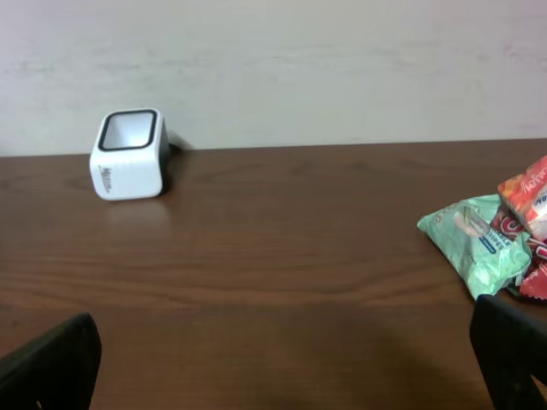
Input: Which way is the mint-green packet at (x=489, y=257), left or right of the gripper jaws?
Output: Right
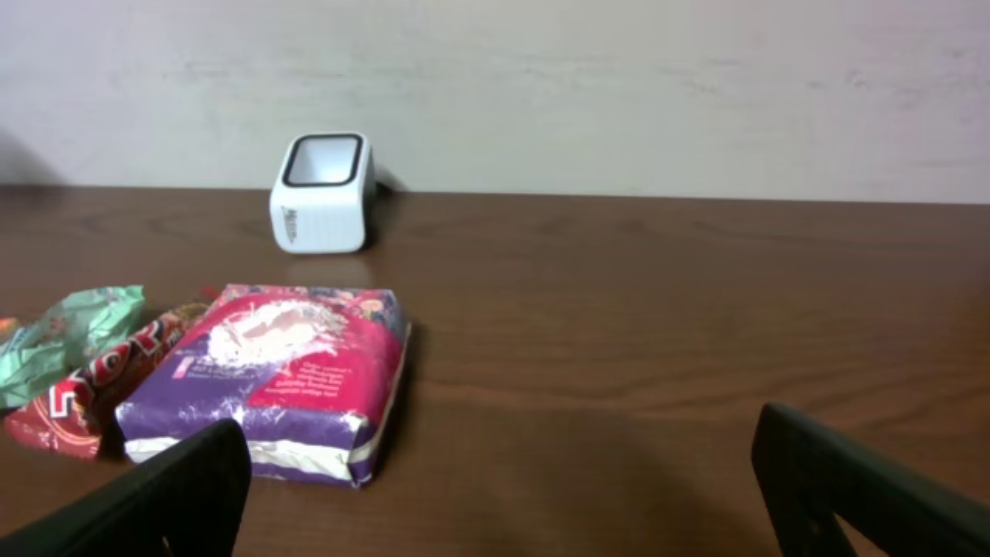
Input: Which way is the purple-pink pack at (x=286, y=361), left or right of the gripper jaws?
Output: Left
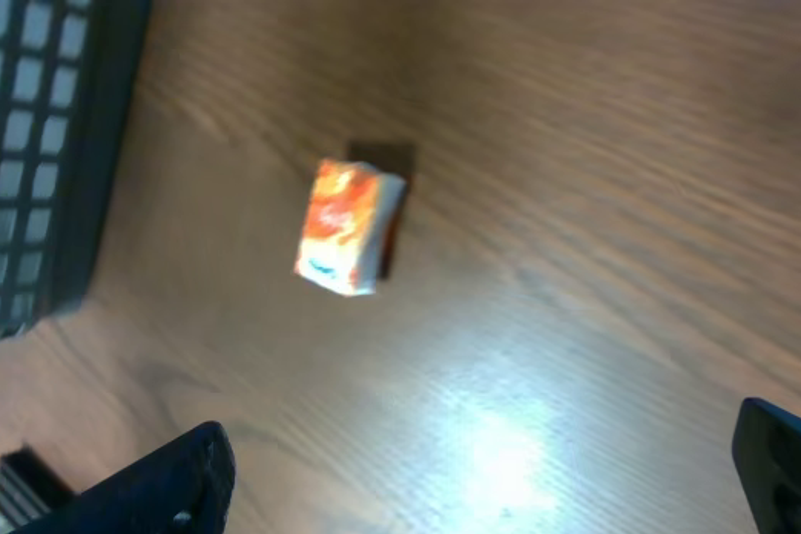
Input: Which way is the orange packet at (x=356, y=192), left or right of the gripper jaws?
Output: Left
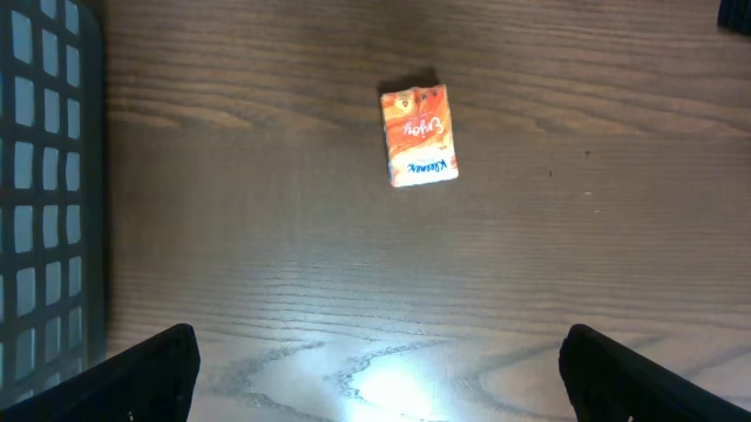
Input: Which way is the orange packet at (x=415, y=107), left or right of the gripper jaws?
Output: Right
